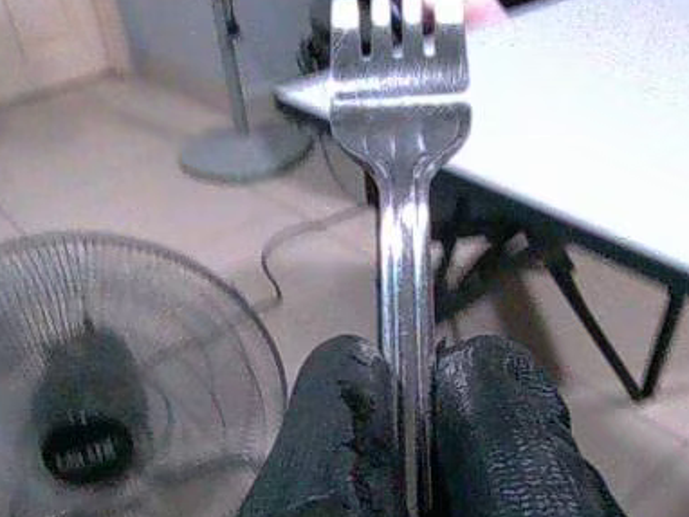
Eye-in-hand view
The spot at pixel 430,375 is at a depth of 3.6 inches.
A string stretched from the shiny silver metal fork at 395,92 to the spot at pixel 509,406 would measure 2.5 inches.
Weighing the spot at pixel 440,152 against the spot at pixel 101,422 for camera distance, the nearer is the spot at pixel 440,152.
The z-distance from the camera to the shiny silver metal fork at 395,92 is 4.7 inches.
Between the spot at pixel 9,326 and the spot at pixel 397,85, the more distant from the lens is the spot at pixel 9,326.
